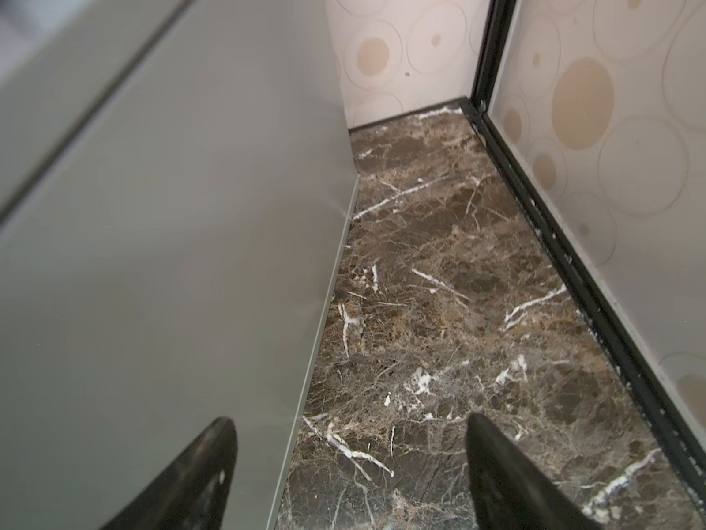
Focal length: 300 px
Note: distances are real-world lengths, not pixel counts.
Say how far the point at (117, 82) is from the point at (114, 145).

2.2 cm

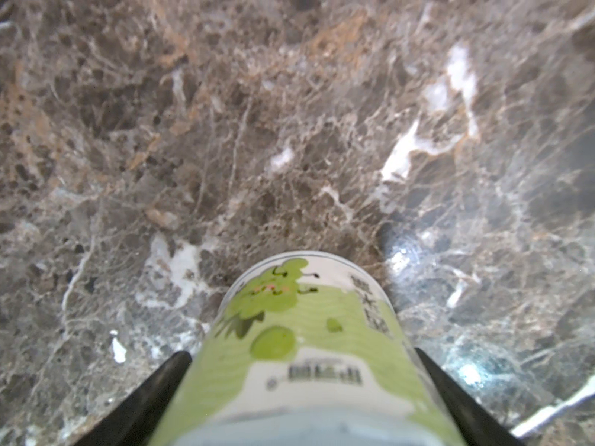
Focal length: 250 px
Say how far the point at (427, 129) is from the point at (406, 70).

1.9 cm

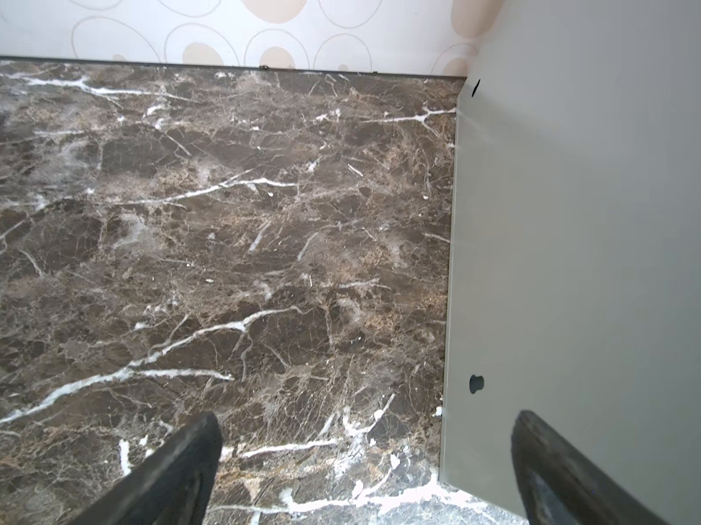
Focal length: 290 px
Say how far the point at (341, 397) is from the point at (86, 155).

38.6 cm

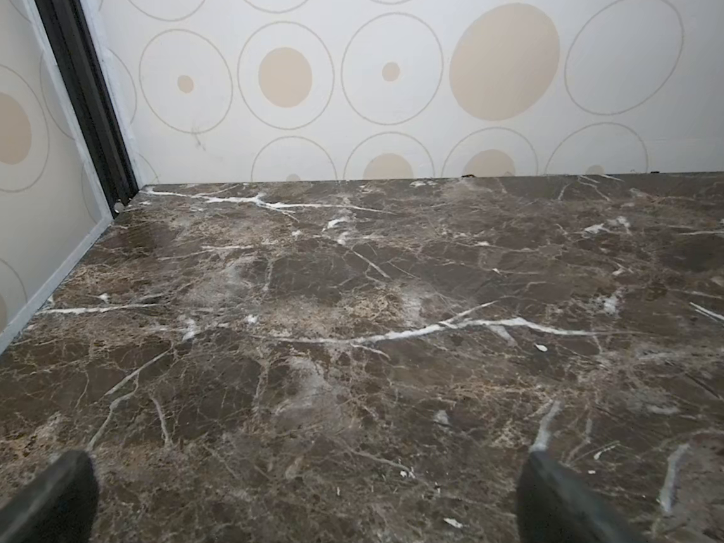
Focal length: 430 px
Say how far the point at (138, 1) is from the point at (241, 311).

32.2 cm

